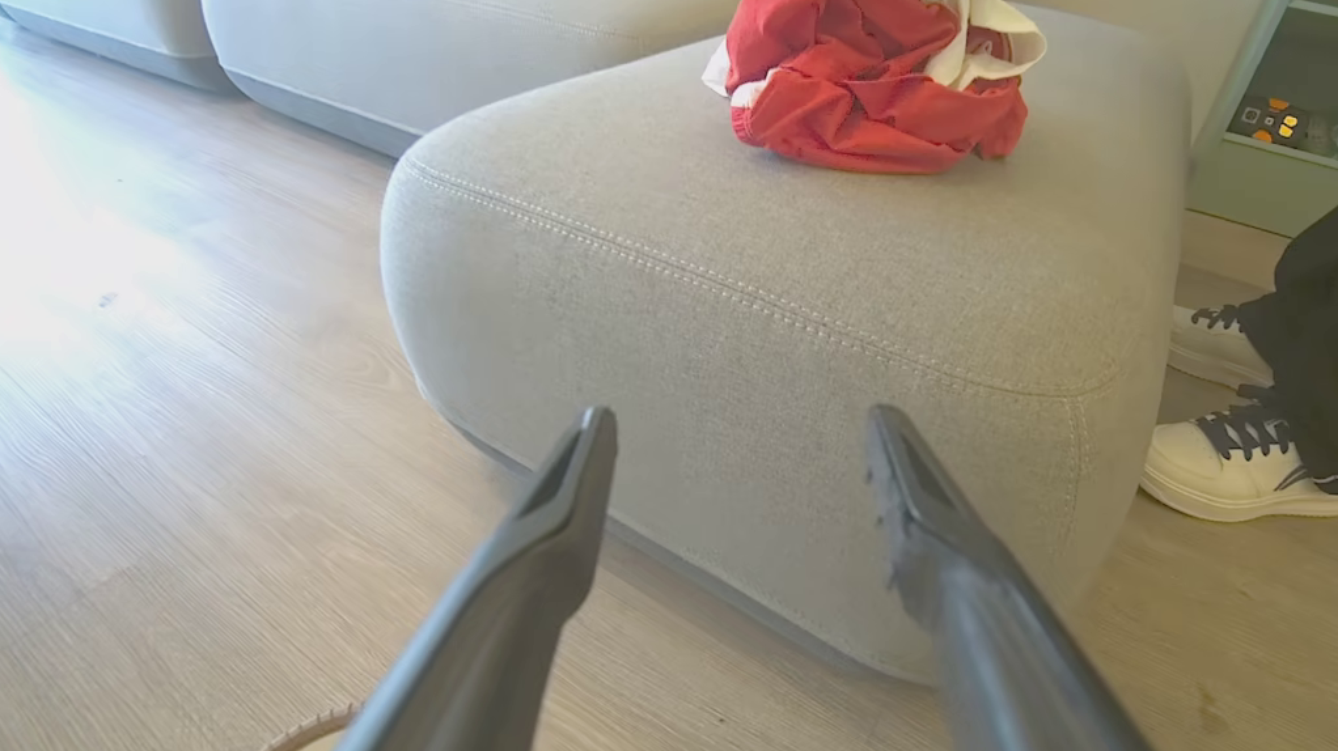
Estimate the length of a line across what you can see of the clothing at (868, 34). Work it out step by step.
Physical size ~ 19.7 cm
Opposite edges: (727, 34), (1041, 34)
Apparent size = 1041 - 727 = 314 px
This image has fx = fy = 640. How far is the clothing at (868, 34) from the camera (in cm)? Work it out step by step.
Distance from the camera = focal length * physical size / apparent size = 640 * 19.7 / 314 = 40.2 cm
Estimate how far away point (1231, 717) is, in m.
0.531
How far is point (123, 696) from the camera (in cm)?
45.9
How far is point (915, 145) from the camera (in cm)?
40.2
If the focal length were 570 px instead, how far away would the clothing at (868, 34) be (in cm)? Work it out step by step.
Distance from the camera = focal length * physical size / apparent size = 570 * 19.7 / 314 = 35.8 cm
